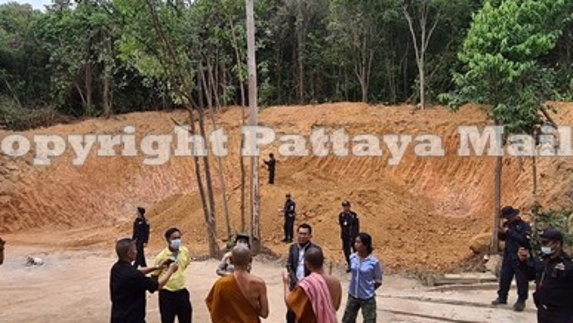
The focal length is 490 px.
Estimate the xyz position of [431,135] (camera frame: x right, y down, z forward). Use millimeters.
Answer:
(5711, -1050, 19423)

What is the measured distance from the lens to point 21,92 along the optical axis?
2511 cm

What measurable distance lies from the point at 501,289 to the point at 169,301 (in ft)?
17.2

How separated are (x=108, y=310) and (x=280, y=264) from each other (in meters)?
5.16

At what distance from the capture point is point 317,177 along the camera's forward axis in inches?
775

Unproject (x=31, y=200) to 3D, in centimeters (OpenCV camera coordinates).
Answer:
(-986, 150, 1860)

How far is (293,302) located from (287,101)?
969 inches

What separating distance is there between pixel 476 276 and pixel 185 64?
28.5 ft

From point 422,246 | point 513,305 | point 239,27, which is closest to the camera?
point 513,305

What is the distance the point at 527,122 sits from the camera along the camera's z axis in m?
10.4

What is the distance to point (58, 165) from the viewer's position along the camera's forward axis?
2041cm

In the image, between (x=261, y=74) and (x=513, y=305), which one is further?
(x=261, y=74)

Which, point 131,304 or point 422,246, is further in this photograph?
point 422,246

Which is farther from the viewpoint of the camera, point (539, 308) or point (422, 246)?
point (422, 246)

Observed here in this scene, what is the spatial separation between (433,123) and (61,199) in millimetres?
15230

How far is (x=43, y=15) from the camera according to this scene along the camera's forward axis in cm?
2571

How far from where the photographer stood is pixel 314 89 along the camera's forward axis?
1104 inches

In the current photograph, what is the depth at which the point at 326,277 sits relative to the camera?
166 inches

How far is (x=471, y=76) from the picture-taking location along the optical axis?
1049cm

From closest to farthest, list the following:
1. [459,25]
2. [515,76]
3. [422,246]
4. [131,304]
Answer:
[131,304] < [515,76] < [422,246] < [459,25]

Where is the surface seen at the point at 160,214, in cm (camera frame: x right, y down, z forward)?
(-465, 192, 1791)

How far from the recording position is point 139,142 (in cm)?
2244

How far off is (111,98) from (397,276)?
20.3 metres
